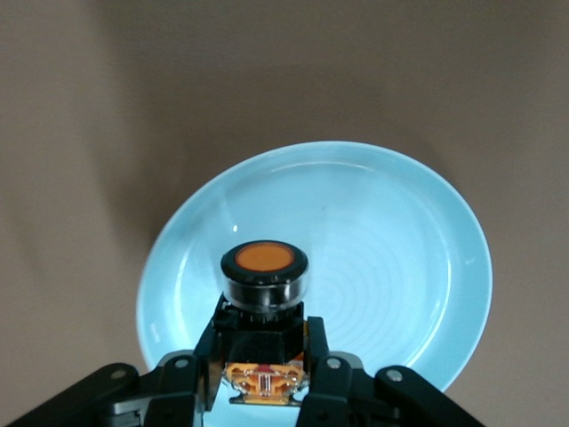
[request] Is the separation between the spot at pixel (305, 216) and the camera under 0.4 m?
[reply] Yep
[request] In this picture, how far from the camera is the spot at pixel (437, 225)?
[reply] Depth: 18.2 cm.
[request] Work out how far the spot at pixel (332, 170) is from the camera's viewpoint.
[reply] I'd say 16.3 cm.
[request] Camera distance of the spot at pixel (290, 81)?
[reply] About 16.0 cm.
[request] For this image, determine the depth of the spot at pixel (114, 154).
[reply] The camera is 16.3 cm from the spot at pixel (114, 154).
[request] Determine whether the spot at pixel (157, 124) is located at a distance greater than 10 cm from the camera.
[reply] Yep
